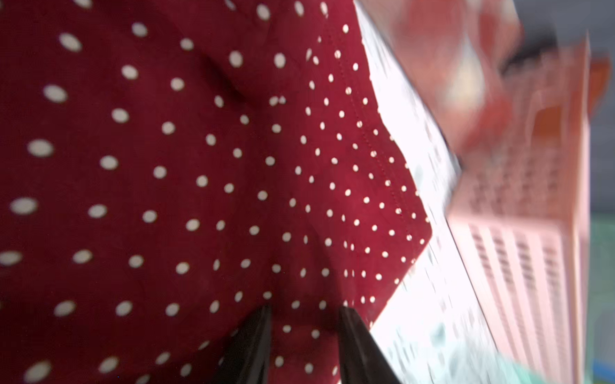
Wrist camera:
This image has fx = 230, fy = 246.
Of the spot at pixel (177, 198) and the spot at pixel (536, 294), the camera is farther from the spot at pixel (536, 294).
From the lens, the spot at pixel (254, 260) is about 9.2 centimeters away.
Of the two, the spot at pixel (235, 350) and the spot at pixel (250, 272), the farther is the spot at pixel (250, 272).
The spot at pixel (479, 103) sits 17.8 centimeters from the camera.
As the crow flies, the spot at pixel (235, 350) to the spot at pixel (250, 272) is 2.6 centimeters.
